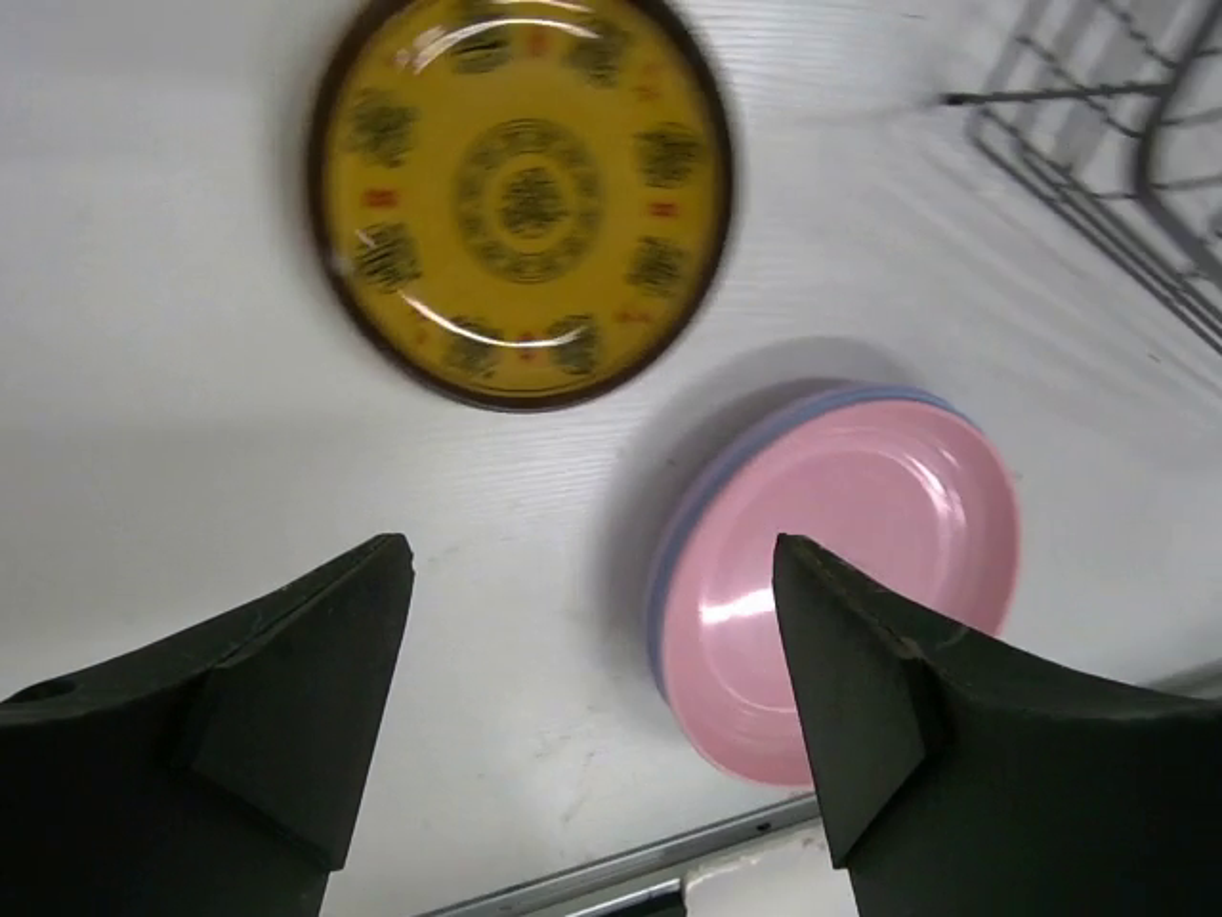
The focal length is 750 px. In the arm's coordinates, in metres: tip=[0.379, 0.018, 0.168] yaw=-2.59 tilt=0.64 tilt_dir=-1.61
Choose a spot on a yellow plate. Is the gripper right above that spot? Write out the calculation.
Yellow plate: pixel (524, 167)
Going straight down, the gripper lands at: (455, 388)
Offset right in the image ≈ 0.030 m
Offset up in the image ≈ 0.074 m
Image right, in the arm's axes = (cos(yaw), sin(yaw)) = (cos(-2.59), sin(-2.59)) = (-0.852, -0.524)
Image up, in the arm's axes = (-sin(yaw), cos(yaw)) = (0.524, -0.852)
Move = offset right × image right + offset up × image up = 0.030 × (-0.852, -0.524) + 0.074 × (0.524, -0.852) = (0.013, -0.079) m
Target = tip + move = (0.379, 0.018) + (0.013, -0.079) = (0.392, -0.061) m
Length of the move = √(0.013² + (-0.079)²) = 0.080 m
Lined up (within 0.02 m)? 0.080 ≥ 0.02, so no
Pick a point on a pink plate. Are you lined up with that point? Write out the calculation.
Pink plate: pixel (898, 486)
Going straight down, the gripper lands at: (455, 388)
Offset right in the image ≈ 0.210 m
Offset up in the image ≈ -0.071 m
Image right, in the arm's axes = (cos(yaw), sin(yaw)) = (cos(-2.59), sin(-2.59)) = (-0.852, -0.524)
Image up, in the arm's axes = (-sin(yaw), cos(yaw)) = (0.524, -0.852)
Move = offset right × image right + offset up × image up = 0.210 × (-0.852, -0.524) + (-0.071) × (0.524, -0.852) = (-0.216, -0.050) m
Target = tip + move = (0.379, 0.018) + (-0.216, -0.050) = (0.163, -0.032) m
Length of the move = √((-0.216)² + (-0.050)²) = 0.222 m
Lined up (within 0.02 m)? 0.222 ≥ 0.02, so no
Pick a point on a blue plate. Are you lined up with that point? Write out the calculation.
Blue plate: pixel (757, 438)
Going straight down, the gripper lands at: (455, 388)
Offset right in the image ≈ 0.120 m
Offset up in the image ≈ -0.032 m
Image right, in the arm's axes = (cos(yaw), sin(yaw)) = (cos(-2.59), sin(-2.59)) = (-0.852, -0.524)
Image up, in the arm's axes = (-sin(yaw), cos(yaw)) = (0.524, -0.852)
Move = offset right × image right + offset up × image up = 0.120 × (-0.852, -0.524) + (-0.032) × (0.524, -0.852) = (-0.119, -0.036) m
Target = tip + move = (0.379, 0.018) + (-0.119, -0.036) = (0.260, -0.018) m
Length of the move = √((-0.119)² + (-0.036)²) = 0.124 m
Lined up (within 0.02 m)? 0.124 ≥ 0.02, so no
